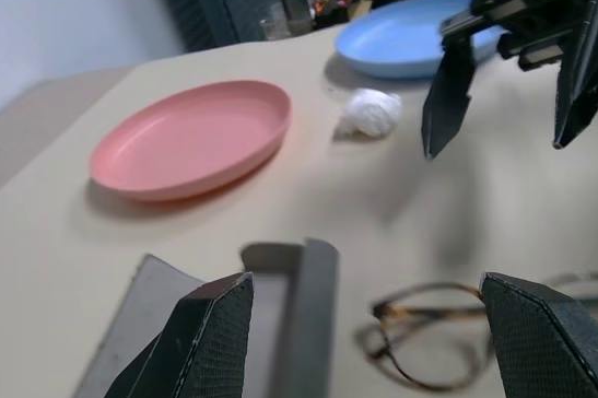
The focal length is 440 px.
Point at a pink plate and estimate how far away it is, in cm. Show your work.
Location: (200, 138)
Opposite edges: (91, 175), (290, 109)
Span in the image = √((290 − 91)² + (175 − 109)²) = 210 px
Actual span ≈ 19.2 cm
Depth = focal length × actual span / span in the image = 440 × 19.2 / 210 = 40.2 cm
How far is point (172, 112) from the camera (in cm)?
48.0
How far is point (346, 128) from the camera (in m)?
0.392
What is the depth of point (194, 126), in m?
0.463
